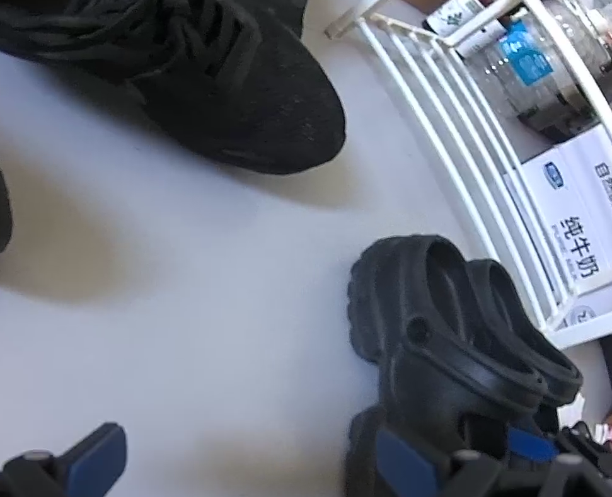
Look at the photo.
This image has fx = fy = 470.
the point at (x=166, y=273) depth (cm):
25.8
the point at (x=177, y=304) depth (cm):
25.5
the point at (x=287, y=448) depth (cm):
26.2
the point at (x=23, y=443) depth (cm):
17.2
